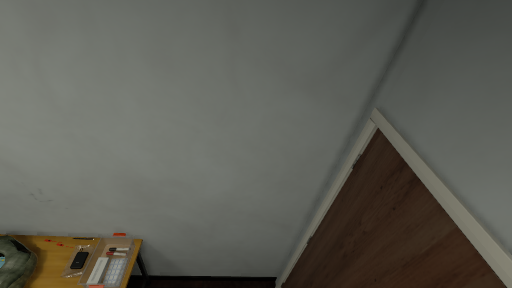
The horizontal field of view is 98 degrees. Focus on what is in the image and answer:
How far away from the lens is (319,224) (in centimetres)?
141.0

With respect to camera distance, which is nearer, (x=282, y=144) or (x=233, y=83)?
(x=233, y=83)

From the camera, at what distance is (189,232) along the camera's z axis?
163.6 cm

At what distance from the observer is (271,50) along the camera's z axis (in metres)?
0.85

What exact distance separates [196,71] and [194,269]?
1854 millimetres

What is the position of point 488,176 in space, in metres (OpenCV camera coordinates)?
(0.549, 0.077, 0.532)

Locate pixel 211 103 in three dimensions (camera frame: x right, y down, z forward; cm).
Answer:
(-19.4, -17.6, 98.0)

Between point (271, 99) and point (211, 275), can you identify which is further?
point (211, 275)

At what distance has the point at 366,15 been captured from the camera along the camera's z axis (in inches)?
31.09

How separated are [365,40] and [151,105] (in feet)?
2.95

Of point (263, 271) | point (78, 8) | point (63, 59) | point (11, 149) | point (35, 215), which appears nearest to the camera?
point (78, 8)

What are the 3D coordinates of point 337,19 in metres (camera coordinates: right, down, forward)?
(0.287, -0.438, 0.794)

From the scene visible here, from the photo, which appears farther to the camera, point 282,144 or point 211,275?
point 211,275

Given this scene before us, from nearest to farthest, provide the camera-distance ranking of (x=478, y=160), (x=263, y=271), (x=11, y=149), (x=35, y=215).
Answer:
(x=478, y=160), (x=11, y=149), (x=35, y=215), (x=263, y=271)

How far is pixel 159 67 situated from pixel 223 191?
2.564 ft

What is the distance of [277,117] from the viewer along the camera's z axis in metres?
1.04

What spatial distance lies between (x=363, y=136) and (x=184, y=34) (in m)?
0.84

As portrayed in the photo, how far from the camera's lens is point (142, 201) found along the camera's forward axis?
4.547 feet

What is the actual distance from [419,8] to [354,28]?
0.22 metres

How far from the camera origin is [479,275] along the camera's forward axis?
534 millimetres

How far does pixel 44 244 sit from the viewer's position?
5.011 feet

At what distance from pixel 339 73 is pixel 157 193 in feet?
3.86

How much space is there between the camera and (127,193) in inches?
52.45
